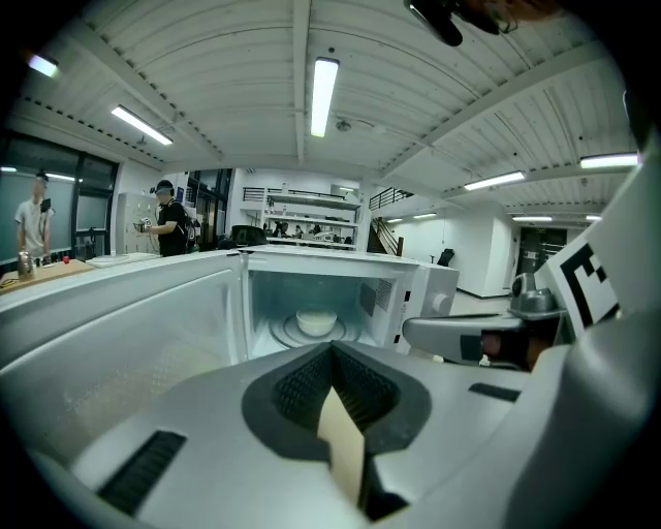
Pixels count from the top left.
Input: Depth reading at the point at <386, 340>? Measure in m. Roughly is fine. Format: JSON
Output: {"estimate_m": 0.3}
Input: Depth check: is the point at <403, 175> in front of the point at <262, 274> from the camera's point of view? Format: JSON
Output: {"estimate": false}
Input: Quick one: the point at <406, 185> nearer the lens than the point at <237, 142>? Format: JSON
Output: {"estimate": false}
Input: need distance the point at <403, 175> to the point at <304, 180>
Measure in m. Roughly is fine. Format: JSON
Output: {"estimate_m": 3.1}
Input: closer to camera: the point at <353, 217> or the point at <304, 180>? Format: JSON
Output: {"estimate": "point at <353, 217>"}
